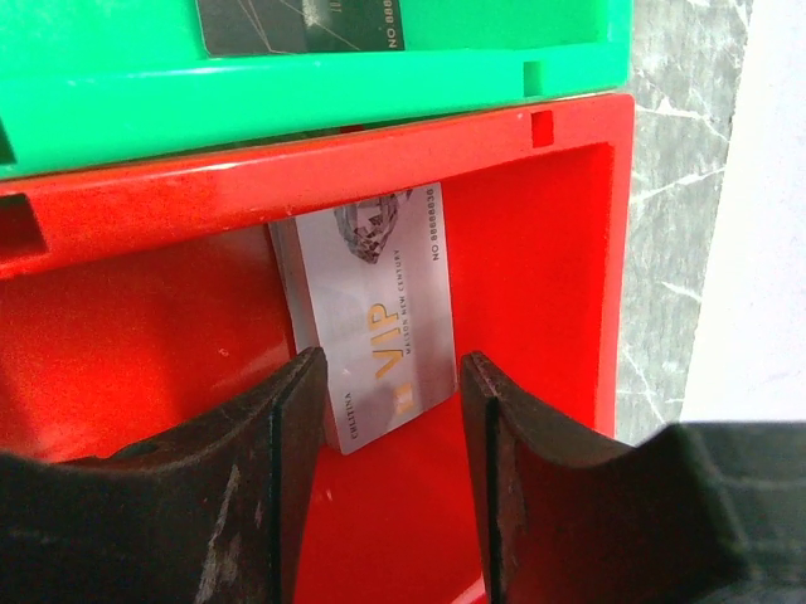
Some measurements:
If the picture were flipped upside down, would the dark card at (302, 23) be above the silver card at (379, 313)?
A) yes
B) no

B

If this photo were printed on thin paper, held up to a light and viewed from the back, on which side would the red bin at (540, 252) be: left or right?
A) left
B) right

A

